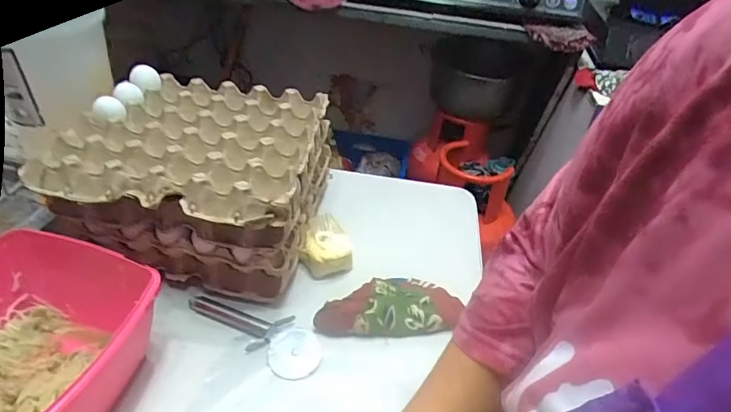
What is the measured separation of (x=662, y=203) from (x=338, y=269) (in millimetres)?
497

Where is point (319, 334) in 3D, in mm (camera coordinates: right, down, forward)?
(-57, 157, 589)

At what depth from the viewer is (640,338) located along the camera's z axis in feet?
0.643

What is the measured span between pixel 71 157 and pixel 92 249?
0.105 metres

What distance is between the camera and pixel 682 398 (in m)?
0.158

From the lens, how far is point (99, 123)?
23.18 inches

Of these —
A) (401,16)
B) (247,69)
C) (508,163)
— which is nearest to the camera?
(401,16)

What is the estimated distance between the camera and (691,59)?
0.659ft

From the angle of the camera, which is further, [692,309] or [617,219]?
[617,219]

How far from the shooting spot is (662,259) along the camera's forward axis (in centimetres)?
19.4

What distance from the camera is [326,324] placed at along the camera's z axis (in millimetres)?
587

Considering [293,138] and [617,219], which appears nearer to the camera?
[617,219]

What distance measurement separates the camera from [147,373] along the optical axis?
1.783 ft

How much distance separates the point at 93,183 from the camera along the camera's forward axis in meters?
0.523

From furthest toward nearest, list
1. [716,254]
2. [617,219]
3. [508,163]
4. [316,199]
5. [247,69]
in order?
1. [247,69]
2. [508,163]
3. [316,199]
4. [617,219]
5. [716,254]

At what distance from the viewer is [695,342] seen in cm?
17.5

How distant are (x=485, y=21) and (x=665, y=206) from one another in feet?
3.624

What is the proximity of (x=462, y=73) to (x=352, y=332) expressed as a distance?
917 millimetres

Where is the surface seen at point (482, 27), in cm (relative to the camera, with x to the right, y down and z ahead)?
(29.4, -44.6, 120.7)

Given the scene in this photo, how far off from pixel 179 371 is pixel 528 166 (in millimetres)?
1220

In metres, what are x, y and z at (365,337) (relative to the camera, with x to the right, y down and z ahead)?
(0.001, 0.163, 0.600)

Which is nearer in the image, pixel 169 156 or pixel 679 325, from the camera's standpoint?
pixel 679 325

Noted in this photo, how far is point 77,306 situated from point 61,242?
0.092 meters
